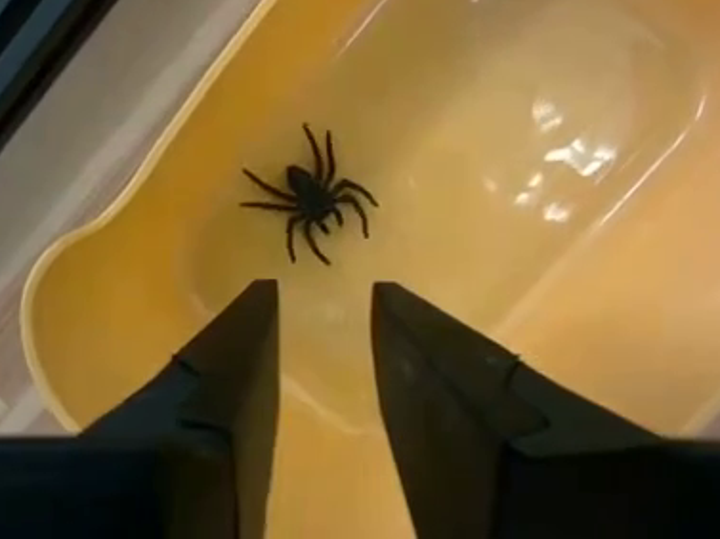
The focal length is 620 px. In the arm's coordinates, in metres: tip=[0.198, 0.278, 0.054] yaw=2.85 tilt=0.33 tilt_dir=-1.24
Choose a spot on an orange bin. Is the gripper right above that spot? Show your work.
Orange bin: pixel (573, 60)
Going straight down, the gripper lands at: (350, 257)
Error right in the image ~ 0.052 m
Error up in the image ~ 0.048 m
Image right, in the arm's axes = (cos(yaw), sin(yaw)) = (cos(2.85), sin(2.85)) = (-0.958, 0.287)
Image up, in the arm's axes = (-sin(yaw), cos(yaw)) = (-0.287, -0.958)
Move = error right * image right + error up * image up = 0.052 * (-0.958, 0.287) + 0.048 * (-0.287, -0.958) = (-0.064, -0.031) m
Target = tip + move = (0.198, 0.278) + (-0.064, -0.031) = (0.134, 0.247) m
Length of the move = sqrt((-0.064)**2 + (-0.031)**2) = 0.071 m
Lined up (within 0.02 m)? 0.071 >= 0.02, so no
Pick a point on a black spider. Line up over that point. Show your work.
Black spider: pixel (314, 197)
Going straight down, the gripper lands at: (350, 257)
Error right in the image ~ -0.010 m
Error up in the image ~ 0.015 m
Image right, in the arm's axes = (cos(yaw), sin(yaw)) = (cos(2.85), sin(2.85)) = (-0.958, 0.287)
Image up, in the arm's axes = (-sin(yaw), cos(yaw)) = (-0.287, -0.958)
Move = error right * image right + error up * image up = -0.010 * (-0.958, 0.287) + 0.015 * (-0.287, -0.958) = (0.005, -0.017) m
Target = tip + move = (0.198, 0.278) + (0.005, -0.017) = (0.203, 0.261) m
Length of the move = sqrt(0.005**2 + (-0.017)**2) = 0.018 m
Lined up before moving (within 0.02 m)? 0.018 < 0.02, so yes
